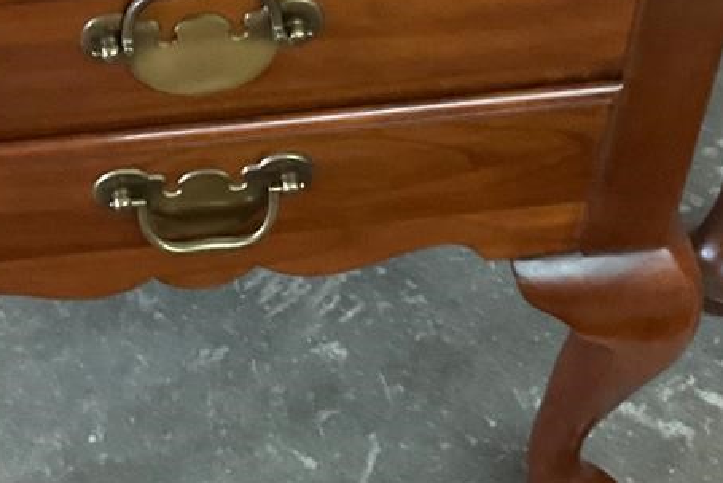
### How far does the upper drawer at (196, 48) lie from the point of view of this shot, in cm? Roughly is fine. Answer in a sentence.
The z-distance from the camera to the upper drawer at (196, 48) is 102cm.

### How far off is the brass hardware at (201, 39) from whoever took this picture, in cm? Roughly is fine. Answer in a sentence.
The z-distance from the camera to the brass hardware at (201, 39) is 102cm.

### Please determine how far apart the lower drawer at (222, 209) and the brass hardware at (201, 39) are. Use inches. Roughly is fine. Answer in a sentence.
From the lower drawer at (222, 209) to the brass hardware at (201, 39) it is 5in.

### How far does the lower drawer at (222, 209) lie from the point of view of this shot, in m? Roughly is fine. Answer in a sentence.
Relative to the camera, the lower drawer at (222, 209) sits at a depth of 1.12m.

